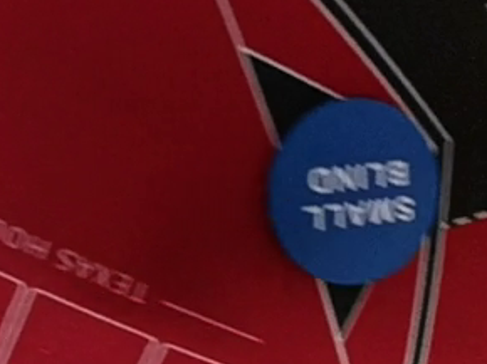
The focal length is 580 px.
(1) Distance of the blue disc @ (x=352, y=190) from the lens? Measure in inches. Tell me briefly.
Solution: 6 in, roughly.
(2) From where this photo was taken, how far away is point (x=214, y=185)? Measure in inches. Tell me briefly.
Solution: Close to 6 in.
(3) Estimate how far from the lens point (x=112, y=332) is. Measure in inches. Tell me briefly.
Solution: The depth is 6 in.
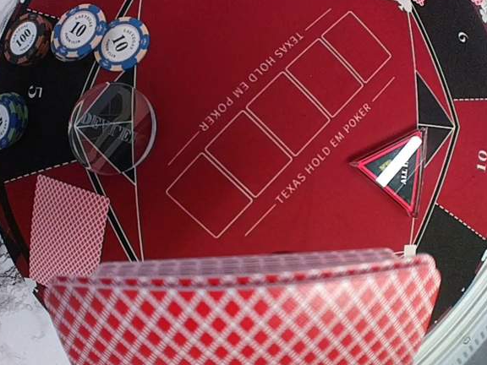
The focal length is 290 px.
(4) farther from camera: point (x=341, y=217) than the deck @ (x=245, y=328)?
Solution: yes
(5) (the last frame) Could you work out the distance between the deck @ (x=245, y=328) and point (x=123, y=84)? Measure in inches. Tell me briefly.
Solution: I get 7 in.
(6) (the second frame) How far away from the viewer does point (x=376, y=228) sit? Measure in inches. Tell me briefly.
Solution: About 8 in from the camera.
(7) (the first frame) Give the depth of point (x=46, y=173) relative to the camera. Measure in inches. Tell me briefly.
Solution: Point (x=46, y=173) sits about 5 in away.
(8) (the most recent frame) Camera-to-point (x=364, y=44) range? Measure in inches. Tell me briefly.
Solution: Its depth is about 7 in.
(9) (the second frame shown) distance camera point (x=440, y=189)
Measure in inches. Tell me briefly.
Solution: The depth is 8 in.
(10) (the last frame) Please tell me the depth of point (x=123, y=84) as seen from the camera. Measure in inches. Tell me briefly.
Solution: That's 7 in.
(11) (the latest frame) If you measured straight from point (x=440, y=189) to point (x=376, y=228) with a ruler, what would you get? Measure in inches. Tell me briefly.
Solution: Looks like 3 in.
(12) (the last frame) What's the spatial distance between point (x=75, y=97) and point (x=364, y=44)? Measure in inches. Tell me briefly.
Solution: 8 in
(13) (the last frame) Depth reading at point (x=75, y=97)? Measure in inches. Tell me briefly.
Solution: Around 7 in.
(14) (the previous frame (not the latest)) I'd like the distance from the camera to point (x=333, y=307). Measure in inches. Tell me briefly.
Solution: Depth: 6 in.
